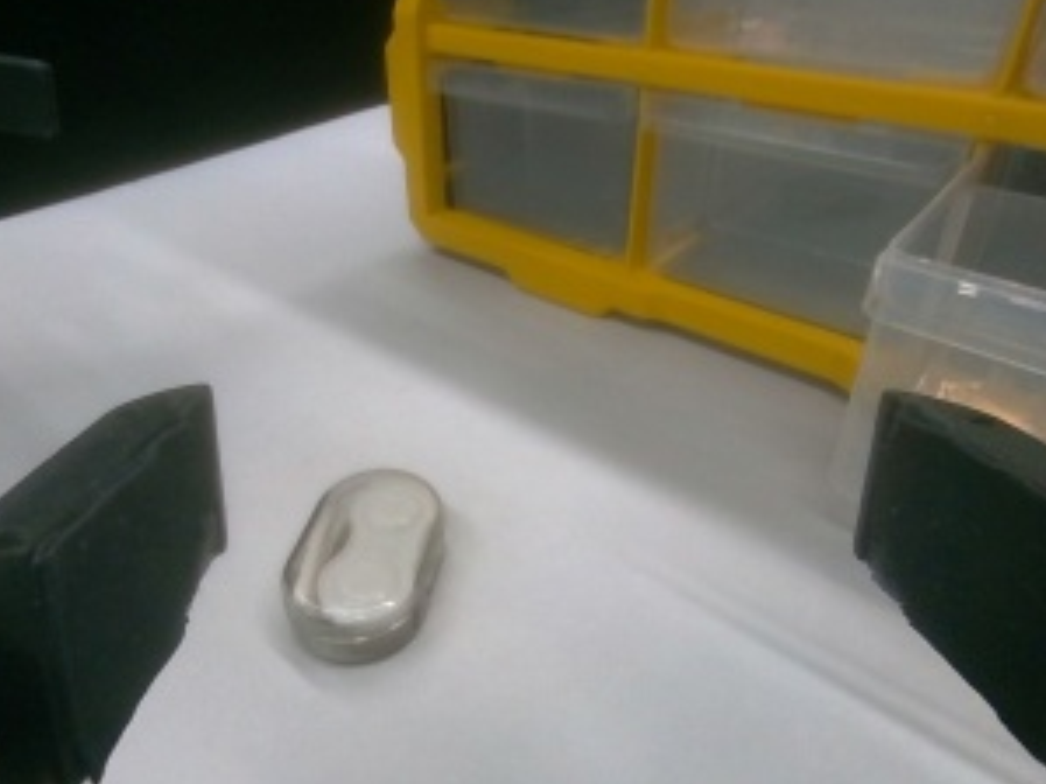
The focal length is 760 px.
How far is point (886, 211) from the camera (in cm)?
27.0
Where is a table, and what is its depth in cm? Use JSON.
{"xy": [701, 495], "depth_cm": 26.2}
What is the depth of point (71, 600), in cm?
6.3
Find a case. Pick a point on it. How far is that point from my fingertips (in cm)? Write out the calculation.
Where the fingertips would meet: pixel (527, 411), depth ≈ 11.2 cm
Case: pixel (365, 565), depth ≈ 21.7 cm
Ahead = object depth - fingertip depth = 21.7 - 11.2 = 10.5 cm
Right of the fingertips ≈ -3.8 cm
Down from the fingertips ≈ 5.0 cm
Straight-line distance = sqrt(ahead^2 + right^2 + down^2) = sqrt(10.5^2 + (-3.8)^2 + 5.0^2) = 12.2 cm
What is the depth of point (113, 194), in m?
0.522
